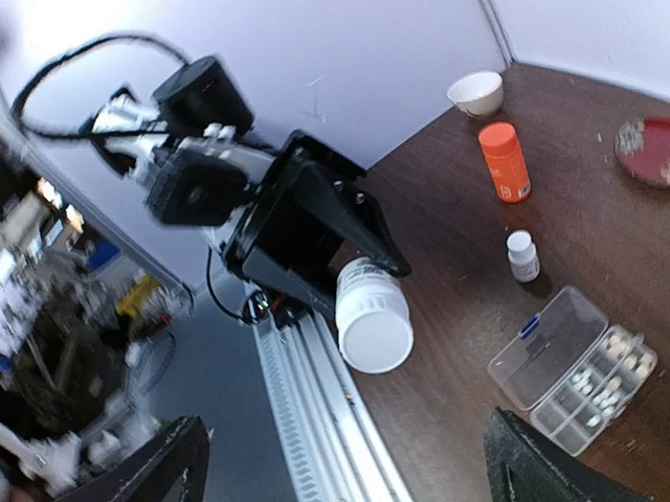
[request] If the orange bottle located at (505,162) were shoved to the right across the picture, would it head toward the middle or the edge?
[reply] the edge
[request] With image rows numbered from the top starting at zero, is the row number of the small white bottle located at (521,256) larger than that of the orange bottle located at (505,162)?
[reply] yes
